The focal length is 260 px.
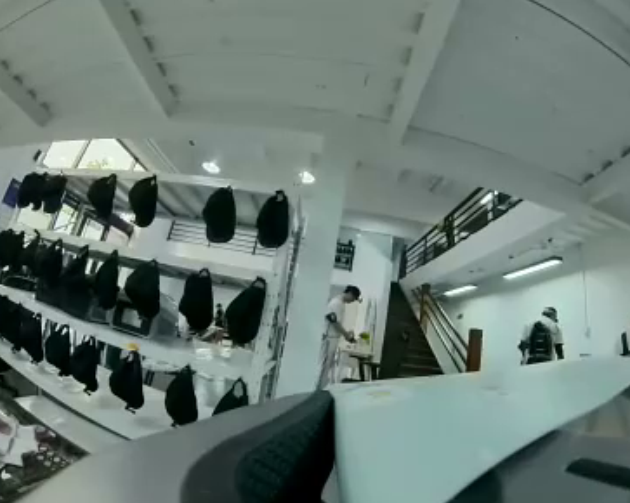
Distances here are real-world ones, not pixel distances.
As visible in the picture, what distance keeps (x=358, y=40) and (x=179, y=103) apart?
5.121 ft

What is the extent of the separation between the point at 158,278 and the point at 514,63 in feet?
7.437

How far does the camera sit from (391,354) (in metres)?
2.668

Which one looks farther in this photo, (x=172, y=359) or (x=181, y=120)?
(x=181, y=120)

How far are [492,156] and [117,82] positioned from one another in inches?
128.47

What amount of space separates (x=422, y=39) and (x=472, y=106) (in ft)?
2.221

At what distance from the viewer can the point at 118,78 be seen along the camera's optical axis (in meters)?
1.739

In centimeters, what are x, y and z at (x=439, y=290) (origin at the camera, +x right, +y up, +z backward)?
(281.1, -86.4, -550.8)

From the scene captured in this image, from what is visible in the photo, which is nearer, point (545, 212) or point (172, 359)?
point (172, 359)

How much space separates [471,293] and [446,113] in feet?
16.460

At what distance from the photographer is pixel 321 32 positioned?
52.10 inches

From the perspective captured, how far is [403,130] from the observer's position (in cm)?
177.3

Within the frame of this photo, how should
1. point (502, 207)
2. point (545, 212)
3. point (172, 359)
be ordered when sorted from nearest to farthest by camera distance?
point (172, 359)
point (545, 212)
point (502, 207)

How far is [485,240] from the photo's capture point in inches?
141.44

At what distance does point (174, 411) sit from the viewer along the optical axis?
2.837ft

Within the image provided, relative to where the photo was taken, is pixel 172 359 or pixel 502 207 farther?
pixel 502 207

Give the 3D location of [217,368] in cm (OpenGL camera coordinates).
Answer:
(-40.7, -48.3, -99.8)

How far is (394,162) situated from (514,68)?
106.9 centimetres

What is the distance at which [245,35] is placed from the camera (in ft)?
4.600

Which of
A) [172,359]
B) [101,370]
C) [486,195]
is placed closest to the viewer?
[172,359]

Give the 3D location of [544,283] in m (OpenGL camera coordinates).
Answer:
(3.786, -0.488, -3.473)

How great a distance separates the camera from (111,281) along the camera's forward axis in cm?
105.9

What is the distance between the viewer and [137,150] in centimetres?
543.7
